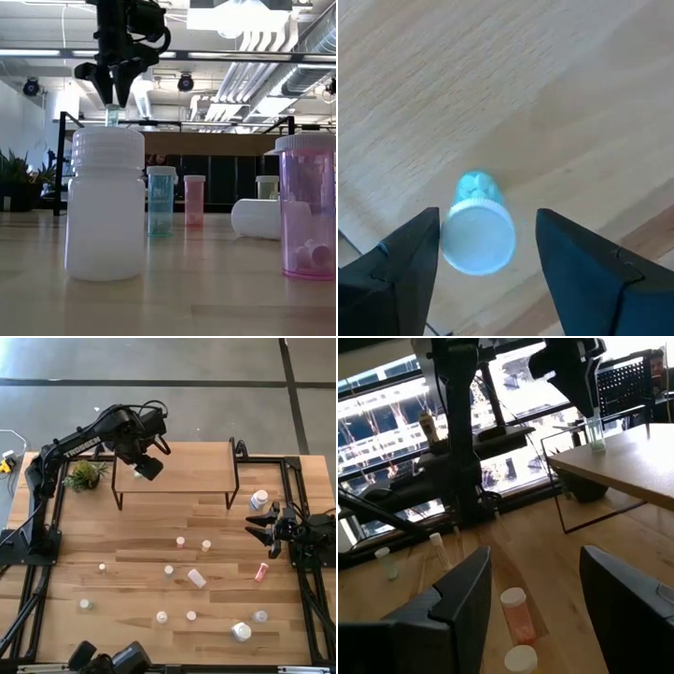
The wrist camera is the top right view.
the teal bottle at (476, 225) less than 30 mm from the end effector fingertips Yes.
